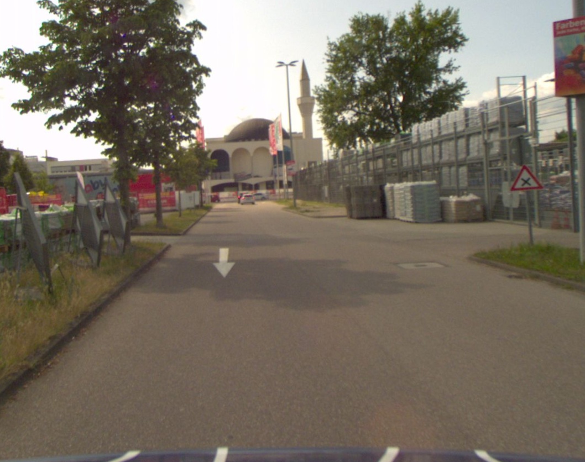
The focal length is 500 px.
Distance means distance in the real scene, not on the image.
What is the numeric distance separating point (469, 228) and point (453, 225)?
1.41 meters

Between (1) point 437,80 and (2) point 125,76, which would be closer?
(2) point 125,76

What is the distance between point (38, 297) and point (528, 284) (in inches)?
293

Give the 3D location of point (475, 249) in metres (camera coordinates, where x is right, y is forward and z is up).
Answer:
(4.34, 13.26, -0.41)

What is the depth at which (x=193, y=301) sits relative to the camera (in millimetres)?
7772

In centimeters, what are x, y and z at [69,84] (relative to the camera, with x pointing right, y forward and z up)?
(-520, 1078, 336)

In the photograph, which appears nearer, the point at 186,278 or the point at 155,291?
the point at 155,291

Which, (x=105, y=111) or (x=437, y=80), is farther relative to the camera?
(x=437, y=80)

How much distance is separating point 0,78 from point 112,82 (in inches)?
108

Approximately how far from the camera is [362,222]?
23440mm

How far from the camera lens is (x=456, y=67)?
186 ft

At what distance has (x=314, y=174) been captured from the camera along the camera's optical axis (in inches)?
2316

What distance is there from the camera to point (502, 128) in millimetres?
19955

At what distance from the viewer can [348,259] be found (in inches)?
472

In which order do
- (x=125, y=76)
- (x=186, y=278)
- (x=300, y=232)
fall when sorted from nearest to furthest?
(x=186, y=278), (x=125, y=76), (x=300, y=232)

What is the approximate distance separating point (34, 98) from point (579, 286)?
11.3 m

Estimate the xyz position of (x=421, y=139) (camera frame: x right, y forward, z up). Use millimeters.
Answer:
(6276, 26689, 4733)

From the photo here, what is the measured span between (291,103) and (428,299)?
120ft

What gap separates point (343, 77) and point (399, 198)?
44676mm

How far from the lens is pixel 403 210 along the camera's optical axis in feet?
73.5

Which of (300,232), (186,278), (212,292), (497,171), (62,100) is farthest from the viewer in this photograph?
(497,171)

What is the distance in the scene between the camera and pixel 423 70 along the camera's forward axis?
56590 millimetres

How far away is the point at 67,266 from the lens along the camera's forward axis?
8.66 metres
